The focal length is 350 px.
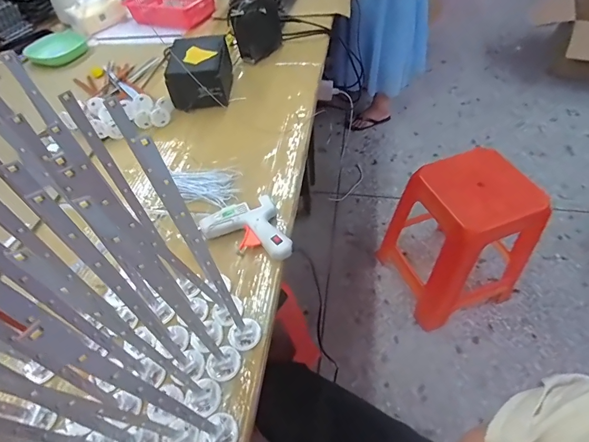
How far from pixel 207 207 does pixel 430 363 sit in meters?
0.944

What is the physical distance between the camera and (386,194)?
1.634 meters

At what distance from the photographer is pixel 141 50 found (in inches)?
38.14

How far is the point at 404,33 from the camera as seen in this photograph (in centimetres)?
165.8

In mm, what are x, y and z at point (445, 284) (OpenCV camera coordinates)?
(450, 189, 1052)

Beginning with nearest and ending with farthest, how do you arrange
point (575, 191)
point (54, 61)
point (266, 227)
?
point (266, 227) → point (54, 61) → point (575, 191)

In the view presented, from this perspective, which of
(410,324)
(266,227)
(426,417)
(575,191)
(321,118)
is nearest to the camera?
(266,227)

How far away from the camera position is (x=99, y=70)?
87.2 centimetres

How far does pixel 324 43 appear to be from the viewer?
0.905 meters

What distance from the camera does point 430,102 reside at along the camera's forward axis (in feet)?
6.892

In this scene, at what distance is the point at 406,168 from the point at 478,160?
2.630ft

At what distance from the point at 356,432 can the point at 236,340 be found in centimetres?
30.9

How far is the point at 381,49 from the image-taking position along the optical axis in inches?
65.79

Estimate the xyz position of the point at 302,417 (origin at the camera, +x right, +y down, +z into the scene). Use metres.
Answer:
(0.014, 0.332, 0.600)

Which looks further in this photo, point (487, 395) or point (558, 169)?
point (558, 169)

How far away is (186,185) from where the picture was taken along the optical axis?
23.16 inches

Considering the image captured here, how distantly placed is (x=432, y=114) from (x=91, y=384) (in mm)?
2103

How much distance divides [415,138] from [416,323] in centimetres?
109.9

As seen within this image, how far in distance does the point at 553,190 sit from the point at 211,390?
1.784 metres

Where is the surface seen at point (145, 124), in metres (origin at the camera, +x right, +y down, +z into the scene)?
(-0.305, -0.197, 0.727)

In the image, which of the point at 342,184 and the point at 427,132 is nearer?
the point at 342,184

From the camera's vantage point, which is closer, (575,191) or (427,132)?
(575,191)

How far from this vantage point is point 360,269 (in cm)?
139.9
